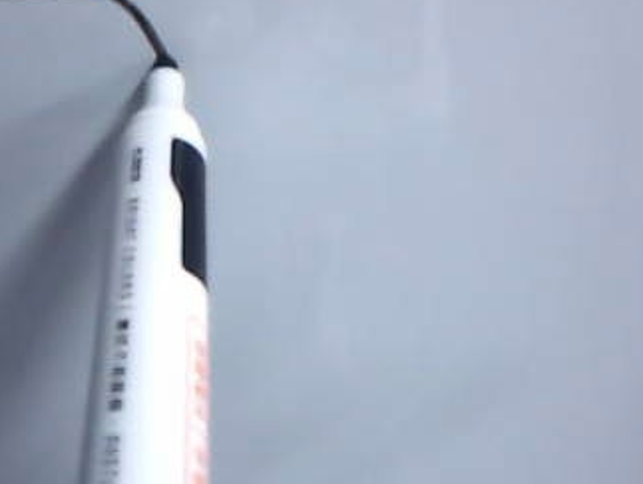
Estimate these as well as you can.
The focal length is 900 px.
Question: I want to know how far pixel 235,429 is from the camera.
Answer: 22.5 cm.

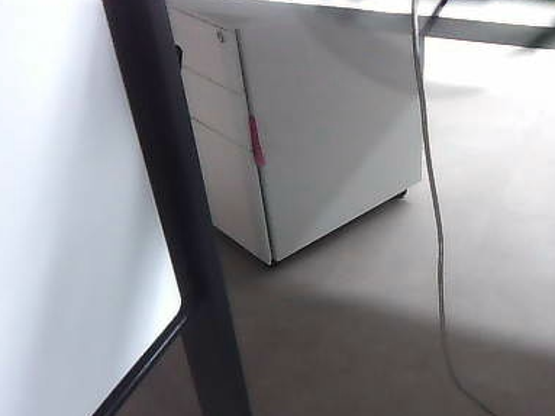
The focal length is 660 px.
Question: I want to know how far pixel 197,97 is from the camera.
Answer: 147.5 cm.

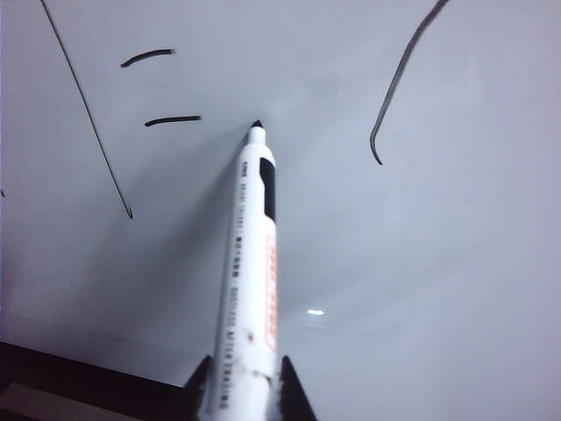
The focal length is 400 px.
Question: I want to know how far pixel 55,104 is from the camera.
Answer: 19.3 cm.

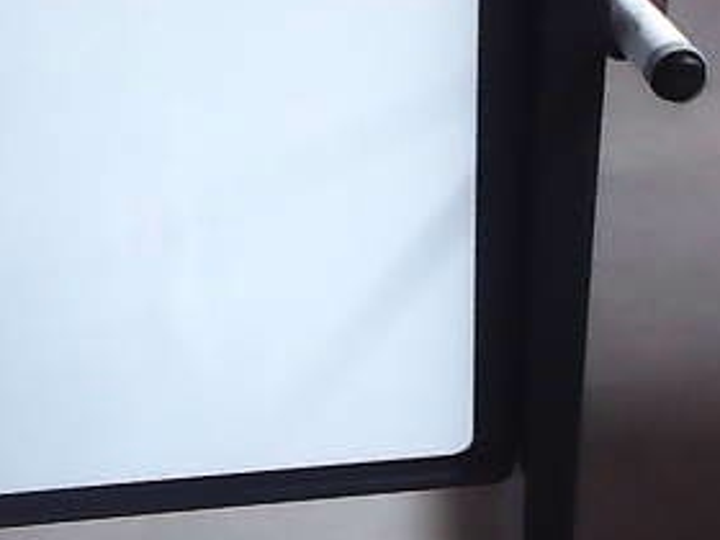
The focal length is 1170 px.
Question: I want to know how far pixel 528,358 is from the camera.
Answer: 42.8 cm.

